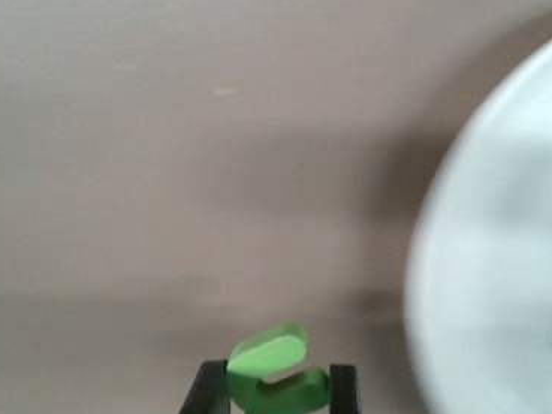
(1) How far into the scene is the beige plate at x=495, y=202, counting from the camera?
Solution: Approximately 195 millimeters.
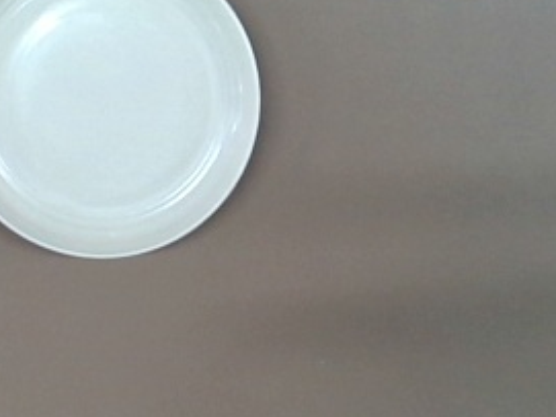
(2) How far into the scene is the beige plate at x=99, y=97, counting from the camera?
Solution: Approximately 507 millimeters.
